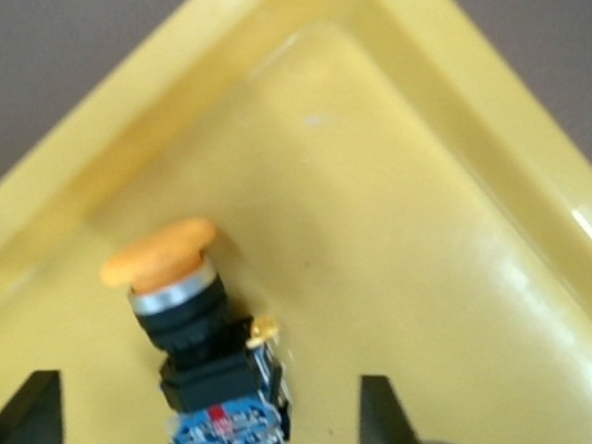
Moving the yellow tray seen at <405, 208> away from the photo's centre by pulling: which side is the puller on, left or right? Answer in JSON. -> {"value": "right"}
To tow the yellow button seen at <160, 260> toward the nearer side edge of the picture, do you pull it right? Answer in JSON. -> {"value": "no"}
